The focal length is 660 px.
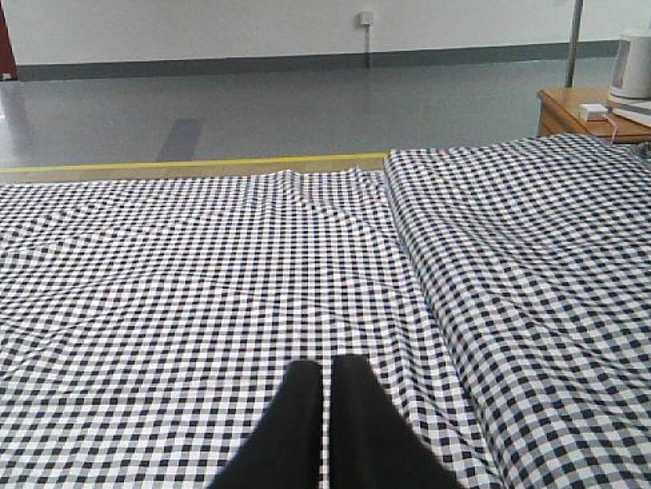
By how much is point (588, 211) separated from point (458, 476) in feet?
1.803

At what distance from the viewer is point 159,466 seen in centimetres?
71.6

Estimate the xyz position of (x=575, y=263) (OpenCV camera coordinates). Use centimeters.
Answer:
(34.9, 2.7, 92.2)

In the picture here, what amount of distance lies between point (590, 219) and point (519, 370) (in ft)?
1.345

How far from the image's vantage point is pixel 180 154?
313.9 cm

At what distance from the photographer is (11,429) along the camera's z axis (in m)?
0.777

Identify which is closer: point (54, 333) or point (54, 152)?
point (54, 333)

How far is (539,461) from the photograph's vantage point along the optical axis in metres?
0.621

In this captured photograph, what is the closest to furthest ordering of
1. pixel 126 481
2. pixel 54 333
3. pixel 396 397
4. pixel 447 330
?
pixel 126 481 → pixel 396 397 → pixel 447 330 → pixel 54 333

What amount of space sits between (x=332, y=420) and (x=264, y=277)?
3.166 feet

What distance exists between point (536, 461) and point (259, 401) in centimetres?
33.1

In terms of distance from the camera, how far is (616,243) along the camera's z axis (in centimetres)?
95.3

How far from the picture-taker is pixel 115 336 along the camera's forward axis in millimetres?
937

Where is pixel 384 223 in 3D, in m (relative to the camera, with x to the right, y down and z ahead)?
(0.111, -0.039, 1.223)

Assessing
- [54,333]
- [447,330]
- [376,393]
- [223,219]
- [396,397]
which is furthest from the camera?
[223,219]

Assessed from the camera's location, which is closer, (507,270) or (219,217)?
(507,270)

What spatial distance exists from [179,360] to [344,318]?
0.239m

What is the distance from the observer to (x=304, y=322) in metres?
0.948

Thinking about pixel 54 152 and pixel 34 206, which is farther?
pixel 54 152

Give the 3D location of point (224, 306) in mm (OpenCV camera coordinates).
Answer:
(-152, 94, 995)

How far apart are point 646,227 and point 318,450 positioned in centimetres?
101.7

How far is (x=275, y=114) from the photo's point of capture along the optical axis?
144.17 inches

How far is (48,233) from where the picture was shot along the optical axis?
4.090 ft
